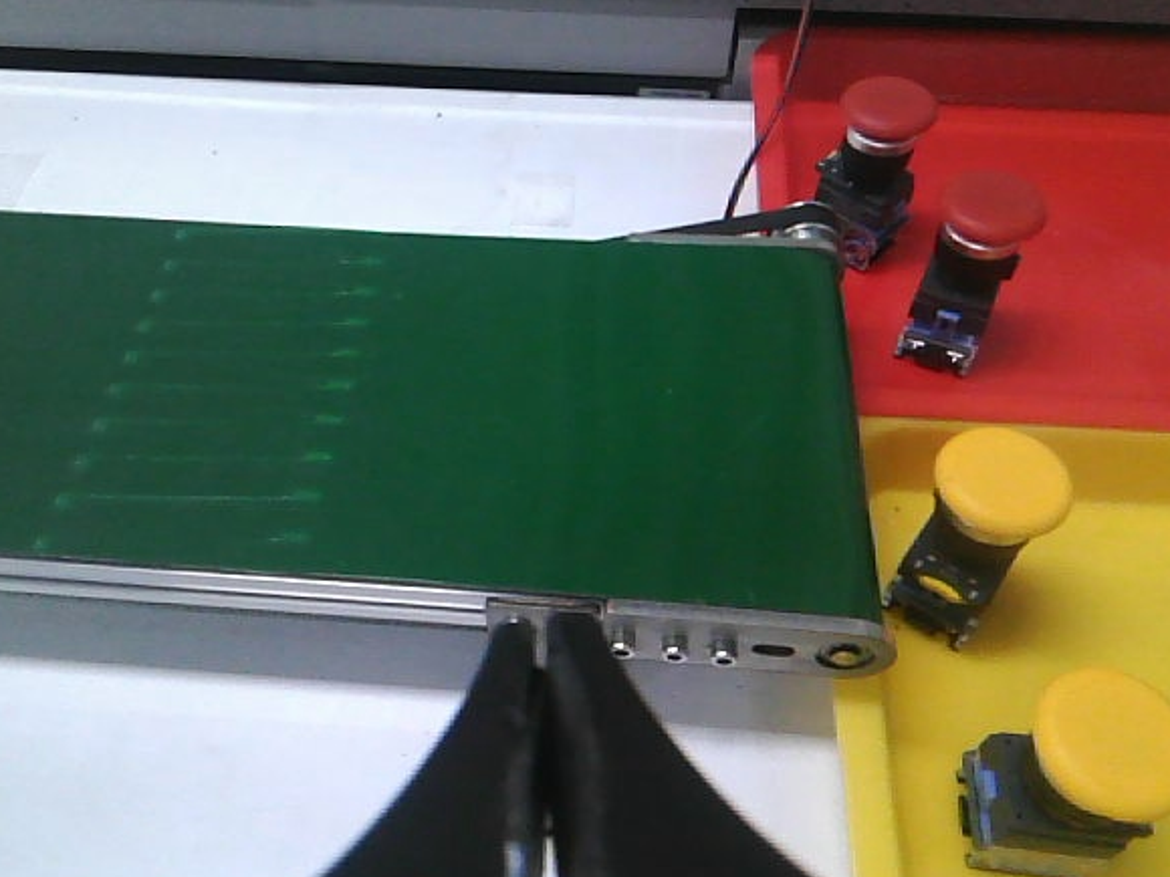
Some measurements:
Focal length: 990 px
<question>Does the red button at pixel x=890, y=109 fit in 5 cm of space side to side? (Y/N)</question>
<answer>Y.</answer>
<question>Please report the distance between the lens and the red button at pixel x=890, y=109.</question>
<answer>Its depth is about 39.8 cm.</answer>
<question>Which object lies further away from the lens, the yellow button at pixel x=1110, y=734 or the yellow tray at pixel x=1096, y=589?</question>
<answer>The farther one is the yellow tray.</answer>
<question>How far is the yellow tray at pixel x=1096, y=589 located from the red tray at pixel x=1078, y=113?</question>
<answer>Approximately 28.5 cm.</answer>
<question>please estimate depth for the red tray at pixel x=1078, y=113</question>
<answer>The depth is 51.4 cm.</answer>
